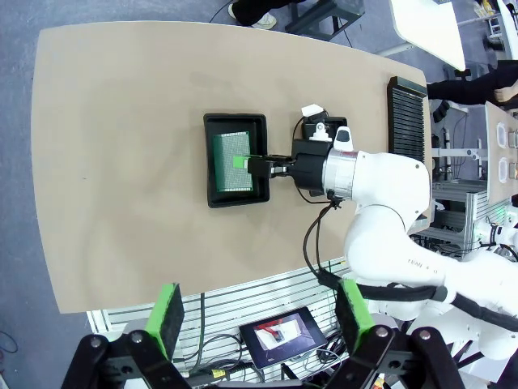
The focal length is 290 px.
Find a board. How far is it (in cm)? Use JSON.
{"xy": [232, 151], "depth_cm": 62.0}
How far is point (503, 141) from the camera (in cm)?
136.6
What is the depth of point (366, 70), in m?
0.769
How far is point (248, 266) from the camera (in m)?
0.666
